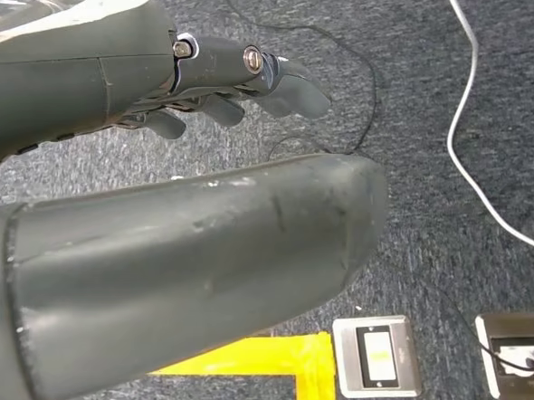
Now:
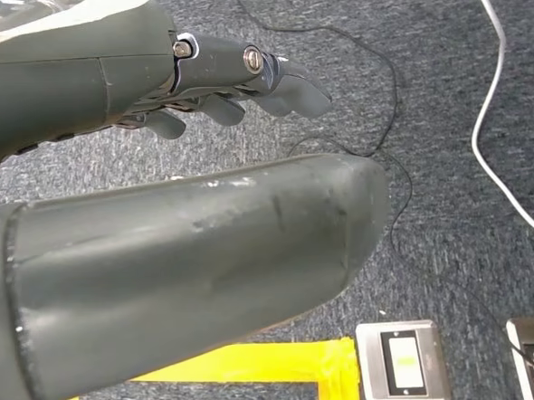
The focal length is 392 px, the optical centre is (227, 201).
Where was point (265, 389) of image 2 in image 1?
[245, 382]
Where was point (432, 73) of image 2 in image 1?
[410, 74]
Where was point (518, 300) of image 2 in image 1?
[487, 296]
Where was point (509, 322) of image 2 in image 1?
[478, 317]
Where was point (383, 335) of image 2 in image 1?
[358, 330]
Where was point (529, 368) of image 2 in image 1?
[496, 361]
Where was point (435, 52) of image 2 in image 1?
[414, 53]
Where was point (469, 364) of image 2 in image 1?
[439, 357]
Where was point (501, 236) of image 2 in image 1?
[473, 234]
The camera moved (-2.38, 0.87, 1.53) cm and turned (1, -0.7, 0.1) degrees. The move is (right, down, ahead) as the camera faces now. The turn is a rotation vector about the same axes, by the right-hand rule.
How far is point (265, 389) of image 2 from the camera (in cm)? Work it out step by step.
Same point in image 1: (245, 382)
Lens distortion: small
With the camera's turn undone = (245, 382) rotated by (-1, 0.7, -0.1) degrees = (250, 390)
Shift in x = 250 - 265 = -15 px
Pixels from centre = 250 - 227 = 23 px
Depth = (focal length * move right - pixels from centre * move ahead) / shift = (392 * (-2.38) - 23 * 1.53) / (-15) = (-932.96 - 35.19) / (-15) = -968.15 / (-15) = 64.5 cm
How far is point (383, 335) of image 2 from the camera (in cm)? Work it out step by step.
Same point in image 1: (358, 330)
Lens distortion: small
With the camera's turn undone = (358, 330) rotated by (-1, 0.7, -0.1) degrees = (364, 338)
Shift in x = 364 - 383 = -19 px
Pixels from centre = 364 - 227 = 137 px
Depth = (focal length * move right - pixels from centre * move ahead) / shift = (392 * (-2.38) - 137 * 1.53) / (-19) = (-932.96 - 209.61) / (-19) = -1142.57 / (-19) = 60.1 cm
